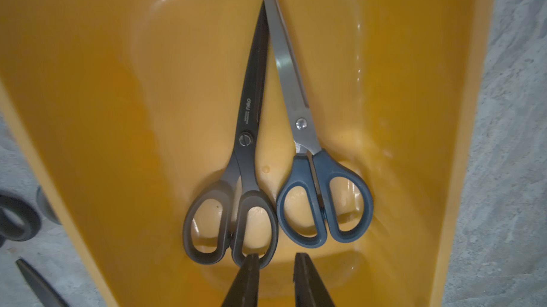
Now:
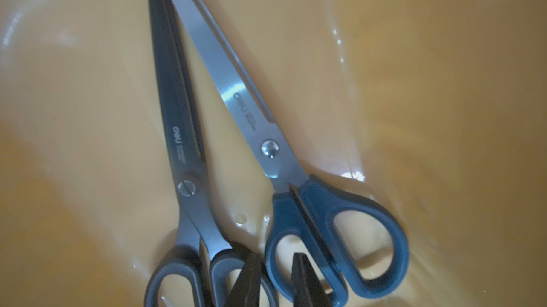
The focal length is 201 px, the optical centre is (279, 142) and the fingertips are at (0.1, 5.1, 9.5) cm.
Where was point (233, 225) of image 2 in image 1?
[260, 173]
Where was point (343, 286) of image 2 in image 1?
[325, 230]
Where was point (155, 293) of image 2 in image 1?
[195, 210]
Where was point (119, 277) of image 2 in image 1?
[169, 192]
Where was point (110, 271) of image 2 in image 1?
[166, 185]
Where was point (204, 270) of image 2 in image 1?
[235, 200]
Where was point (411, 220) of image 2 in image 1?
[378, 193]
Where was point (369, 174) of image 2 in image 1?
[358, 156]
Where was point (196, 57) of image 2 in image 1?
[272, 58]
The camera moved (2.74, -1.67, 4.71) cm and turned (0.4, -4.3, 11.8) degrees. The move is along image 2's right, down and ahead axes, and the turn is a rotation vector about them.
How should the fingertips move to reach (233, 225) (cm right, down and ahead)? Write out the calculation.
Match in image 1: (260, 173)
Lens distortion: small
Without the rotation = (260, 173) rotated by (-0.4, 4.3, -11.8) degrees = (282, 176)
Disparity in x = 282 - 233 = 49 px
Pixels from centre = 282 - 279 = 3 px
Depth = (focal length * move right - pixels from centre * move ahead) / disparity = (201 * 2.74 - 3 * 4.71) / 49 = (550.74 - 14.13) / 49 = 536.61 / 49 = 11.0 cm
Right of the camera: about -2.5 cm
Down from the camera: about 4.3 cm
Offset = (right, down, depth) - fingertips = (-2.5, 4.3, 11.0) - (0.1, 5.1, 9.5) = (-2.6, -0.8, 1.5) cm
Between the fingers? no
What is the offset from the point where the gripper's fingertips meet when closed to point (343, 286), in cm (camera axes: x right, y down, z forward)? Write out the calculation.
Match in image 1: (325, 230)
Lens distortion: small
Without the rotation = (325, 230) rotated by (-0.4, 4.3, -11.8) degrees = (359, 221)
Disparity in y = 221 - 286 = -65 px
Pixels from centre = 221 - 142 = 79 px
Depth = (focal length * move down - pixels from centre * move ahead) / disparity = (201 * (-1.67) - 79 * 4.71) / (-65) = (-335.67 - 372.09) / (-65) = -707.76 / (-65) = 10.9 cm
Right of the camera: about 3.5 cm
Down from the camera: about 7.3 cm
Offset = (right, down, depth) - fingertips = (3.5, 7.3, 10.9) - (0.1, 5.1, 9.5) = (3.4, 2.2, 1.4) cm
Between the fingers? no
